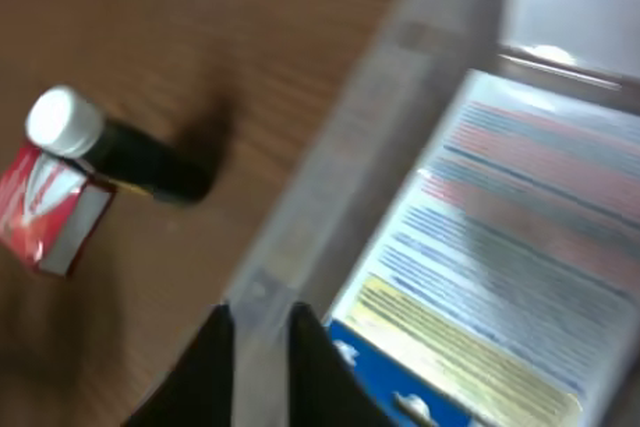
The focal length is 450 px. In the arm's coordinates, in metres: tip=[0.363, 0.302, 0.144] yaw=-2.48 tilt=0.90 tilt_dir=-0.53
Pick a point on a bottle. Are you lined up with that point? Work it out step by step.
Bottle: at (117, 154)
Spot straight below the gripper: (377, 349)
Gap right in the picture ≈ -0.116 m
Gap up in the picture ≈ 0.093 m
Picture right, in the arm's axes = (cos(yaw), sin(yaw)) = (cos(-2.48), sin(-2.48)) = (-0.789, -0.614)
Picture up, in the arm's axes = (-sin(yaw), cos(yaw)) = (0.614, -0.789)
Move = gap right × picture right + gap up × picture up = -0.116 × (-0.789, -0.614) + 0.093 × (0.614, -0.789) = (0.149, -0.002) m
New position = tip + move = (0.363, 0.302) + (0.149, -0.002) = (0.512, 0.300) m
Distance to move = √(0.149² + (-0.002)²) = 0.149 m
Lined up (within 0.02 m)? 0.149 ≥ 0.02, so no
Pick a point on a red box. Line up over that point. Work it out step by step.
Red box: at (43, 210)
Spot straight below the gripper: (377, 349)
Gap right in the picture ≈ -0.215 m
Gap up in the picture ≈ 0.087 m
Picture right, in the arm's axes = (cos(yaw), sin(yaw)) = (cos(-2.48), sin(-2.48)) = (-0.789, -0.614)
Picture up, in the arm's axes = (-sin(yaw), cos(yaw)) = (0.614, -0.789)
Move = gap right × picture right + gap up × picture up = -0.215 × (-0.789, -0.614) + 0.087 × (0.614, -0.789) = (0.223, 0.063) m
New position = tip + move = (0.363, 0.302) + (0.223, 0.063) = (0.586, 0.365) m
Distance to move = √(0.223² + 0.063²) = 0.232 m
Lined up to begin with (within 0.02 m)? 0.232 ≥ 0.02, so no
